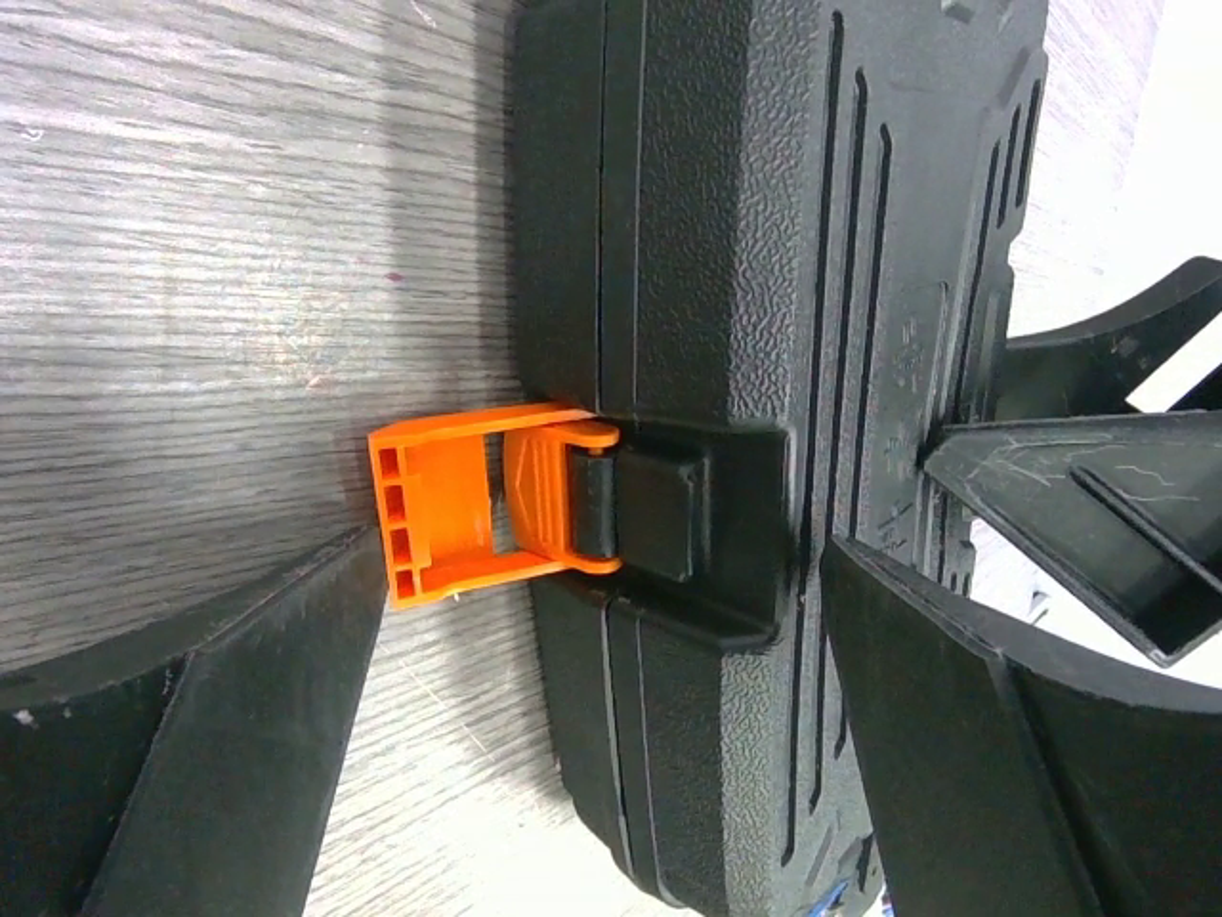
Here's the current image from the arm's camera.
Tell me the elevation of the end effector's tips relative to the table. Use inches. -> 1.4 inches.
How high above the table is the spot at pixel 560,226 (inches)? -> 0.8 inches.
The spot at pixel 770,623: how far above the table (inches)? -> 2.5 inches.
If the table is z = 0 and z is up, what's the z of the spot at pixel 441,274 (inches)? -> 0.0 inches.
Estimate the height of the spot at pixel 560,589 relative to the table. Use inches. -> 0.7 inches.
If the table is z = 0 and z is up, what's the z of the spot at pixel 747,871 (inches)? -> 2.5 inches.
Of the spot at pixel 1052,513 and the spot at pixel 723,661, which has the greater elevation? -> The spot at pixel 1052,513.
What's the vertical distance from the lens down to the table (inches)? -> 5.2 inches.
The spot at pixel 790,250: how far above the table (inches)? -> 2.6 inches.
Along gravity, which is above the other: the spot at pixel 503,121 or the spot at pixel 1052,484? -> The spot at pixel 1052,484.
